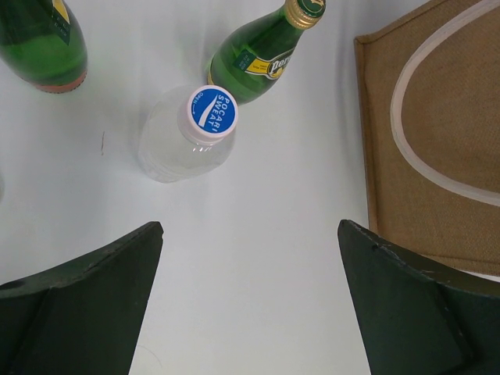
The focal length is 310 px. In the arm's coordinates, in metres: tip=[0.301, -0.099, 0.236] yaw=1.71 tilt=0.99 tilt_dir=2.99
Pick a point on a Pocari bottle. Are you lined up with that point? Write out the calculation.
Pocari bottle: pixel (188, 133)
Going straight down, the gripper lands at: (176, 214)
Gap right in the image: about -0.023 m (as if seen from straight overhead; perspective puts the point's pixel right of the landing spot)
Gap up in the image: about 0.051 m
Image right, in the arm's axes = (cos(yaw), sin(yaw)) = (cos(1.71), sin(1.71)) = (-0.139, 0.990)
Image up, in the arm's axes = (-sin(yaw), cos(yaw)) = (-0.990, -0.139)
Move = gap right * image right + gap up * image up = -0.023 * (-0.139, 0.990) + 0.051 * (-0.990, -0.139) = (-0.047, -0.030) m
Target = tip + move = (0.301, -0.099) + (-0.047, -0.030) = (0.254, -0.129) m
Length of the move = sqrt((-0.047)^2 + (-0.030)^2) = 0.056 m
Lined up (within 0.02 m)? 0.056 >= 0.02, so no
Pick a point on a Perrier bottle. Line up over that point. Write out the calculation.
Perrier bottle: pixel (248, 62)
Going straight down, the gripper lands at: (176, 214)
Gap right in the image: about 0.048 m
Gap up in the image: about 0.141 m
Image right, in the arm's axes = (cos(yaw), sin(yaw)) = (cos(1.71), sin(1.71)) = (-0.139, 0.990)
Image up, in the arm's axes = (-sin(yaw), cos(yaw)) = (-0.990, -0.139)
Move = gap right * image right + gap up * image up = 0.048 * (-0.139, 0.990) + 0.141 * (-0.990, -0.139) = (-0.146, 0.028) m
Target = tip + move = (0.301, -0.099) + (-0.146, 0.028) = (0.155, -0.071) m
Length of the move = sqrt((-0.146)^2 + 0.028^2) = 0.149 m
Already lined up (within 0.02 m)? 0.149 >= 0.02, so no
